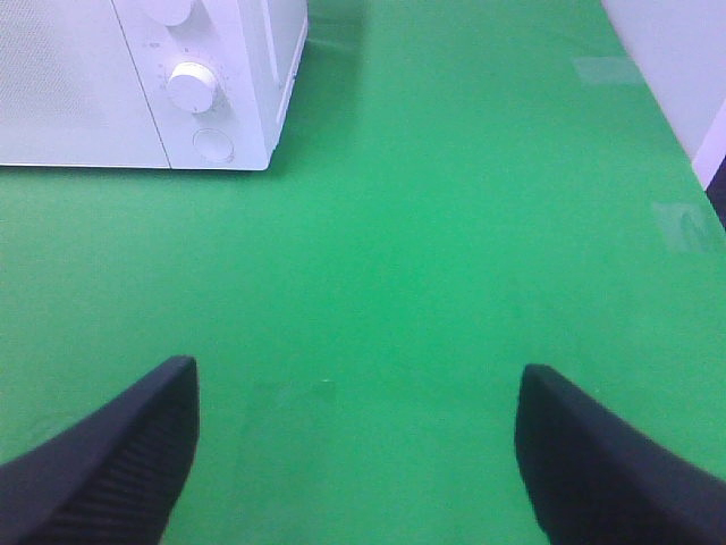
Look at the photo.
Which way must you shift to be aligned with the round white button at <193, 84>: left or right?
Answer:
I'd say left.
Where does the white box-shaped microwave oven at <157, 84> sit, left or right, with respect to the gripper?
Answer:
That's left.
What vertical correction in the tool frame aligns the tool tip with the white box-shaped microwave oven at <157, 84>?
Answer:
The white box-shaped microwave oven at <157, 84> is 3.4 cm up.
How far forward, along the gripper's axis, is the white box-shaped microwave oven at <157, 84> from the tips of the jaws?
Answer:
37.5 cm or so.
